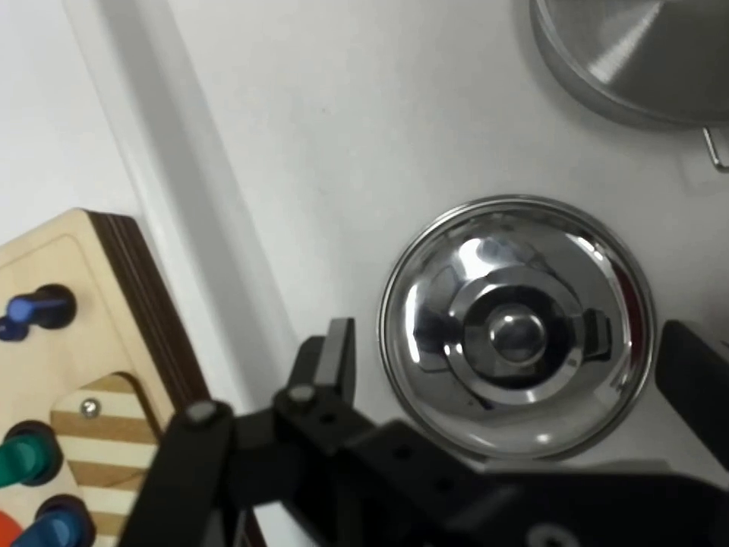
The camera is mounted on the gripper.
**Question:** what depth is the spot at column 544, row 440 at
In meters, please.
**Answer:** about 0.188 meters

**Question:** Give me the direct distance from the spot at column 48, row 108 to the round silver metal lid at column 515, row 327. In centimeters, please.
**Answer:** about 19.9 centimeters

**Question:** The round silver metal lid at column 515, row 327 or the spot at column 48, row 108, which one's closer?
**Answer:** the round silver metal lid at column 515, row 327

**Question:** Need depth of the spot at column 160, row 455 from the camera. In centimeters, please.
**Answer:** about 9.7 centimeters

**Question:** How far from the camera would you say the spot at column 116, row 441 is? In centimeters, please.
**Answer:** about 19.2 centimeters

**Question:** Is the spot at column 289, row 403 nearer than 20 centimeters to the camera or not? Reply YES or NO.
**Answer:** YES

